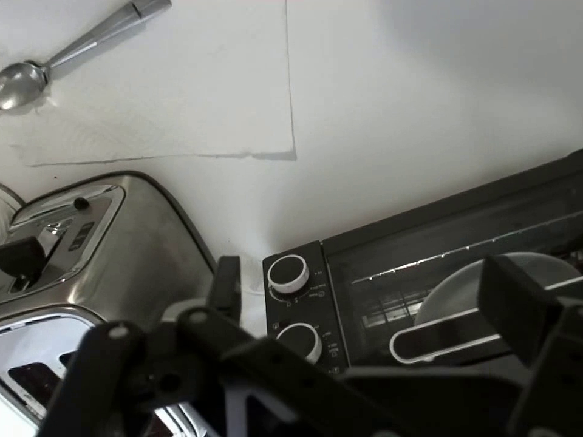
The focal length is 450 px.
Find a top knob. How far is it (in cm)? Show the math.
Location: (288, 273)
Endpoints: (270, 283), (306, 265)
Span in pixels = √((306 - 270)² + (283 - 265)²) = 40 px
Physical span ≈ 4.1 cm
Depth = focal length × physical span / span in pixels = 450 × 4.1 / 40 = 46.1 cm
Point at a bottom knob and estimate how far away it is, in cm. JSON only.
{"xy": [300, 340], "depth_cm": 38.6}
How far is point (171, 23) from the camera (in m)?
0.396
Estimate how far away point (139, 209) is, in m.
0.416
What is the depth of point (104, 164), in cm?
46.7
